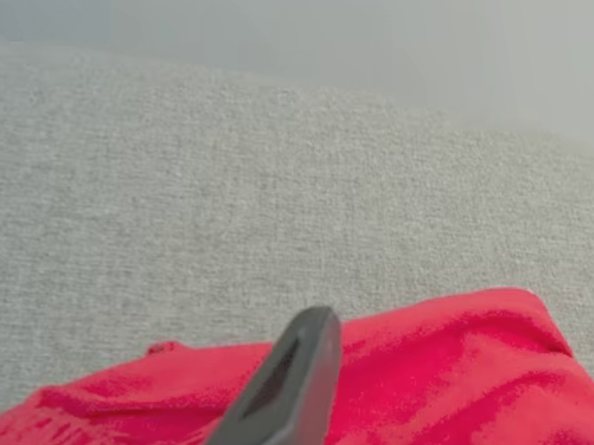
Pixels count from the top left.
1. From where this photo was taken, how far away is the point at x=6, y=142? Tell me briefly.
29.8 cm.
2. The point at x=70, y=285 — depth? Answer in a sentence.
The depth is 25.2 cm.
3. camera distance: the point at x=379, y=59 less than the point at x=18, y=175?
no
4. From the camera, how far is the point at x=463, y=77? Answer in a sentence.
The point at x=463, y=77 sits about 64.7 cm away.
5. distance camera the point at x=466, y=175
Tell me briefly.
About 34.7 cm.
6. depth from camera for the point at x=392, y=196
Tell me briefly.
About 32.0 cm from the camera.
